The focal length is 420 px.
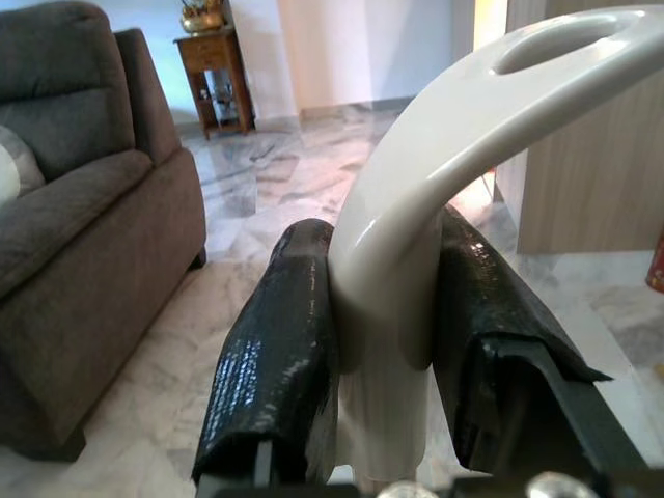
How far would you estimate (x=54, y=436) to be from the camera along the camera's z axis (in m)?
0.907

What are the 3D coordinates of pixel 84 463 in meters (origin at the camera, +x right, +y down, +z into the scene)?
(-0.586, 0.513, 0.982)

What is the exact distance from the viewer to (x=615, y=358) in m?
1.009

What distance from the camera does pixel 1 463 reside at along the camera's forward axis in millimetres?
1015

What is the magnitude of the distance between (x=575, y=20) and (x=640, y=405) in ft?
3.642

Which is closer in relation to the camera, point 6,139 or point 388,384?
point 388,384

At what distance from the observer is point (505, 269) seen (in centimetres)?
7.0

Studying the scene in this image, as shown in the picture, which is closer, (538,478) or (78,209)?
(538,478)

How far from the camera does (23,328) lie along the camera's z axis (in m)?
0.840

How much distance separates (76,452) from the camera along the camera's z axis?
988 mm

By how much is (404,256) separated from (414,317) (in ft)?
0.045

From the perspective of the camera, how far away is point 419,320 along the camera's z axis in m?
0.072

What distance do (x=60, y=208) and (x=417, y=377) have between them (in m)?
1.044

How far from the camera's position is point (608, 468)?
0.064 meters

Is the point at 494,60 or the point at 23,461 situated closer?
the point at 494,60

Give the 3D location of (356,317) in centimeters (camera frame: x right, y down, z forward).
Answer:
(0.4, 1.2, 7.0)

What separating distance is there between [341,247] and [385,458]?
0.060 meters

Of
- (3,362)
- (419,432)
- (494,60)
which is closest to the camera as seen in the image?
(494,60)

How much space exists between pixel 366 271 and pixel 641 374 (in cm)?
117.6

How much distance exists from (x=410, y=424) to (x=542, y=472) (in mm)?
27

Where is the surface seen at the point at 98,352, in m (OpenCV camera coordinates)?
(-0.558, 0.255, 0.989)

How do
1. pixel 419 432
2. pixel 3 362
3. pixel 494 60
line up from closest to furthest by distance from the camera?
pixel 494 60 → pixel 419 432 → pixel 3 362

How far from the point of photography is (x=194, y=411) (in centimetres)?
106.3
